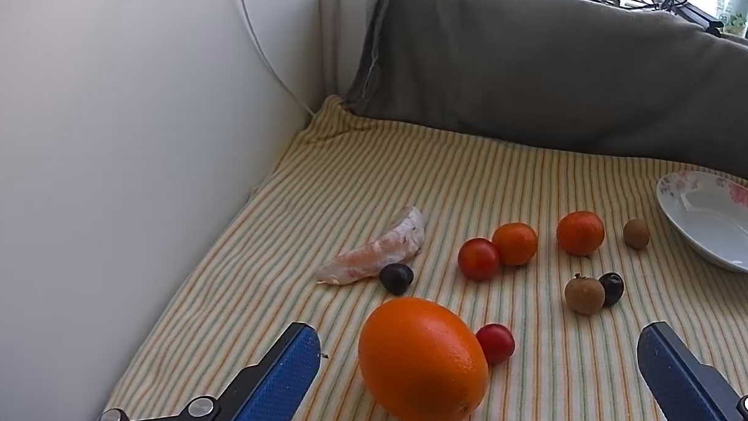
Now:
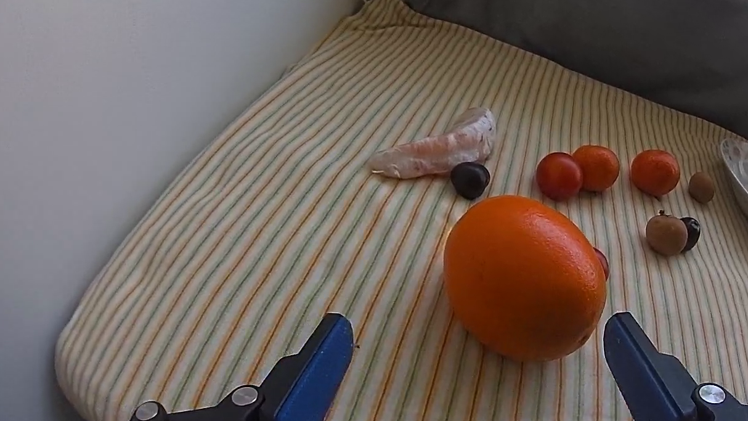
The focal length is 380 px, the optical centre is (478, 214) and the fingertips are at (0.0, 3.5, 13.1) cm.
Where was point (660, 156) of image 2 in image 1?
[580, 218]
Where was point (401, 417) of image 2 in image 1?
out of view
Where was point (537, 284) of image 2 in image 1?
[409, 371]
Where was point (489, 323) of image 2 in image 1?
[385, 401]
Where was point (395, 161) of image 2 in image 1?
[334, 272]
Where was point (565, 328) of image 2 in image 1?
[440, 402]
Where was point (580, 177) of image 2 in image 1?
[496, 258]
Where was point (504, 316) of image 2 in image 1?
[392, 396]
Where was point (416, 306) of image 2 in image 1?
[349, 389]
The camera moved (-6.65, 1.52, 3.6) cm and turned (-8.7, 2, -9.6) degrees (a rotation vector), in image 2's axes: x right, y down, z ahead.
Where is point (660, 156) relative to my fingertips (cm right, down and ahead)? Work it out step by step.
In image 1: (580, 218)
Lens distortion: too large to triangulate
Depth ≈ 27.0 cm
Right of the camera ≈ 14.2 cm
Down from the camera ≈ -4.5 cm
Offset = (right, down, depth) − fingertips = (14.2, -4.5, 27.0) − (0.0, 3.5, 13.1) = (14.2, -8.0, 13.9) cm
Would the fingertips close on that exact spot? no
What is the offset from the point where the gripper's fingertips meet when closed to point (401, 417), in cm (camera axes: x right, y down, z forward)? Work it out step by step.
In image 1: out of view, so can't triangulate
Depth ≈ 12.9 cm
Right of the camera ≈ -3.0 cm
Down from the camera ≈ 7.8 cm
Offset = (right, down, depth) − fingertips = (-3.0, 7.8, 12.9) − (0.0, 3.5, 13.1) = (-3.0, 4.3, -0.2) cm
Would the fingertips close on that exact spot? no
